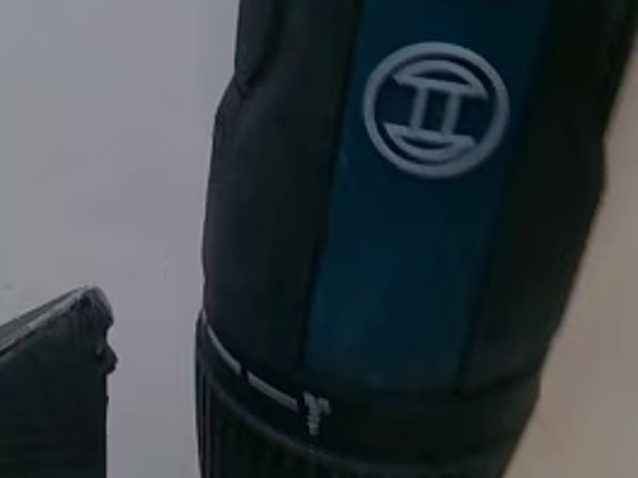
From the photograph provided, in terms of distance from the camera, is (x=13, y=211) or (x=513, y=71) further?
(x=13, y=211)

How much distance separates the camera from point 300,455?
0.318 feet

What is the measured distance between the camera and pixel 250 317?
9.3 cm

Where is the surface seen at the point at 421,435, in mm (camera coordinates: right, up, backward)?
(10, -19, -94)

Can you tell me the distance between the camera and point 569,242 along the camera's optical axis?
8.6 centimetres

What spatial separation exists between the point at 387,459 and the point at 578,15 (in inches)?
1.88

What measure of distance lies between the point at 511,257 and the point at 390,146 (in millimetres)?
15

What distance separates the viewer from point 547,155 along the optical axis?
0.259 feet

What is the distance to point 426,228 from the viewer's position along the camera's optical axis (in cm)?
8.2

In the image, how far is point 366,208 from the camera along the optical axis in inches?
3.25

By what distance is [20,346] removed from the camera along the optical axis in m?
0.092

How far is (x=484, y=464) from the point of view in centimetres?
10.0

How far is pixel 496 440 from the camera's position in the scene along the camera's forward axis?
0.323 ft

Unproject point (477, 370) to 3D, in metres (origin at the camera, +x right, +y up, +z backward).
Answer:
(0.015, -0.012, -0.090)

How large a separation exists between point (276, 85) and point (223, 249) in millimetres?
20

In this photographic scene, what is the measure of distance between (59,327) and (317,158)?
0.038m

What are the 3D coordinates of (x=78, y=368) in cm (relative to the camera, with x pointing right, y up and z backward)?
(-2.6, -1.4, -10.4)

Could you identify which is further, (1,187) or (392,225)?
(1,187)

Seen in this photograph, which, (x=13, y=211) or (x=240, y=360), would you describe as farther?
(x=13, y=211)

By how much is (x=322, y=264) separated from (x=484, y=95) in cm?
2.2
